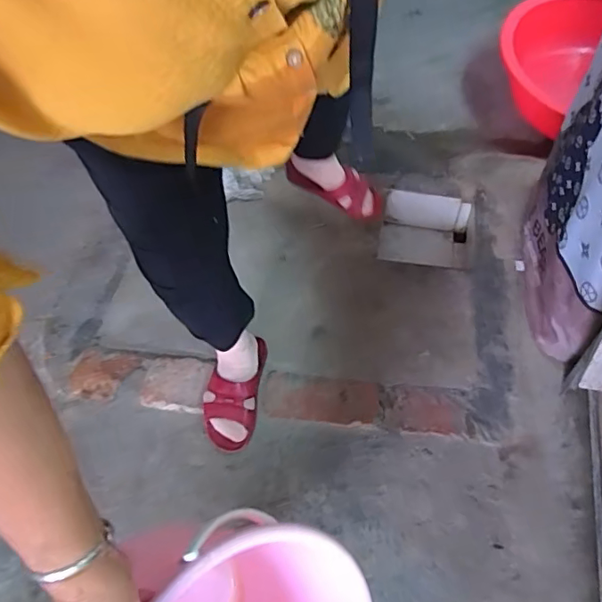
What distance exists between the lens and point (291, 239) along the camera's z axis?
136.2 cm

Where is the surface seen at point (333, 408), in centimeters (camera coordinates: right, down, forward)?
(7.4, 22.6, 107.8)

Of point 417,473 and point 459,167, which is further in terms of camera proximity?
point 459,167

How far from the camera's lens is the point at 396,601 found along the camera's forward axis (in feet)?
2.768

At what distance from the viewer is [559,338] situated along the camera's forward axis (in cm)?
104.0

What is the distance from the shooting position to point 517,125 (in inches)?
64.94

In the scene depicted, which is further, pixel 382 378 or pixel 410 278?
pixel 410 278

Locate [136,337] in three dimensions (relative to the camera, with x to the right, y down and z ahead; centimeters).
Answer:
(-36.0, 8.4, 123.7)

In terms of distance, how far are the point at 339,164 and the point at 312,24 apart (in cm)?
82.4

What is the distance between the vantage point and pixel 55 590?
403 millimetres

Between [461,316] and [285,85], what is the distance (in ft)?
2.840

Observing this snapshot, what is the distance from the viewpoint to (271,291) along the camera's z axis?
1.260 meters

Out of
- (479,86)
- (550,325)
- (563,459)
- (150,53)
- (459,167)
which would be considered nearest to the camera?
(150,53)

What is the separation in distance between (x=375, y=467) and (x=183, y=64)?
86.2cm

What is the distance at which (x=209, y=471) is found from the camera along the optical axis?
103.7 cm

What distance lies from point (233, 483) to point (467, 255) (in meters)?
0.969

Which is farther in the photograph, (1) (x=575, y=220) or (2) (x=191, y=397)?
(2) (x=191, y=397)

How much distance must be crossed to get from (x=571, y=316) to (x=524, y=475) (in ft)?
1.093

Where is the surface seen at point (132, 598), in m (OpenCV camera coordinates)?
(-0.134, 0.243, 0.436)

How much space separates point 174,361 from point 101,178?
1.859 ft

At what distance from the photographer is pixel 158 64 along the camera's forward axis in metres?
0.273

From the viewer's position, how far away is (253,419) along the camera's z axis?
1058 mm

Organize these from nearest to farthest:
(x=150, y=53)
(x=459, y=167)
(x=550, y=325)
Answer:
1. (x=150, y=53)
2. (x=550, y=325)
3. (x=459, y=167)
